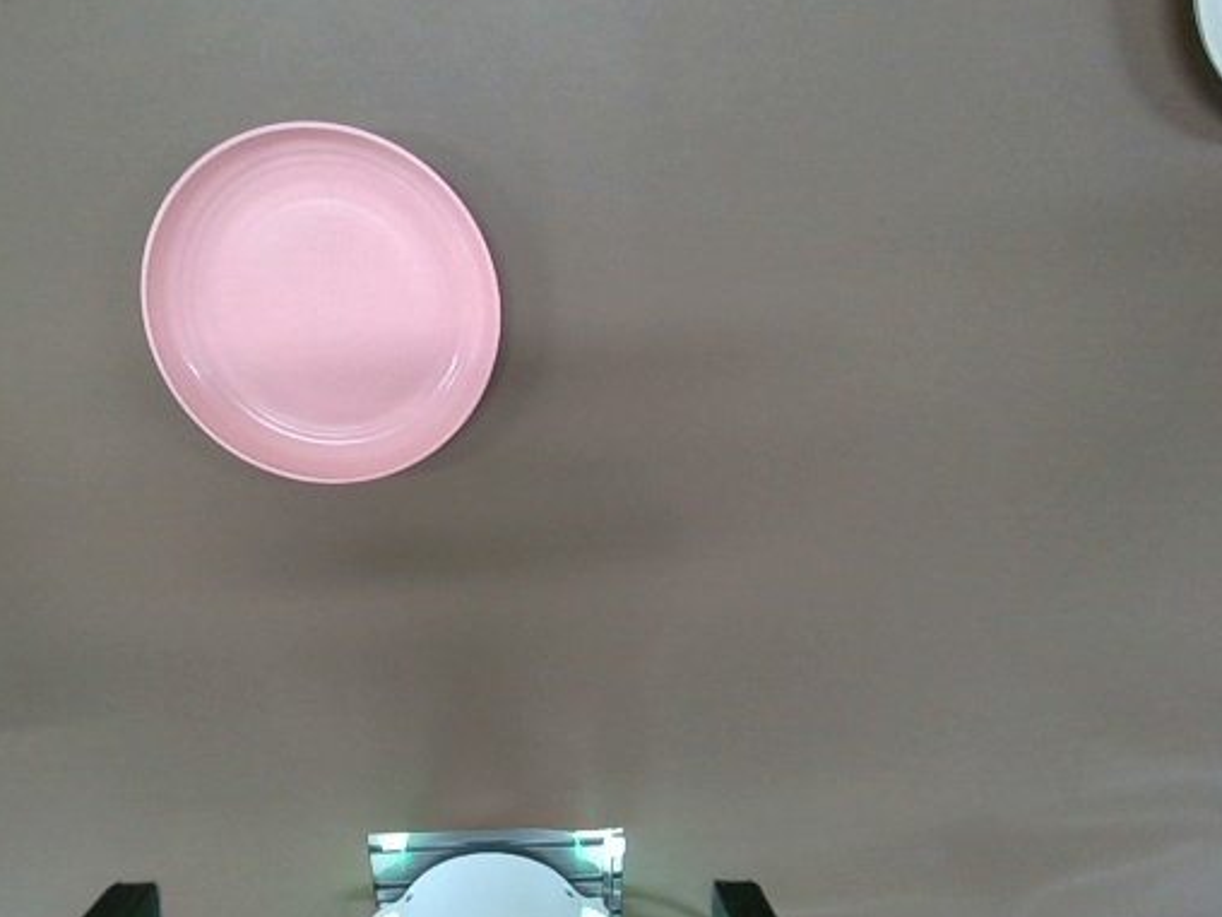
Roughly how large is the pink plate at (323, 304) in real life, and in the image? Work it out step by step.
Actual size ≈ 19.7 cm
Edges: (321, 123), (321, 480)
Size in the image = 480 - 123 = 357 px
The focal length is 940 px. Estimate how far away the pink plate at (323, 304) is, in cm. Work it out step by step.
Distance = focal length * actual size / size in the image = 940 * 19.7 / 357 = 51.9 cm
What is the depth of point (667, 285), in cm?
53.4
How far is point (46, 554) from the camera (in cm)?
60.5
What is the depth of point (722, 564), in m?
0.61
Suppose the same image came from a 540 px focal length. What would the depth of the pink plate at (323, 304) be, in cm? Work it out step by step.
Distance = focal length * actual size / size in the image = 540 * 19.7 / 357 = 29.8 cm
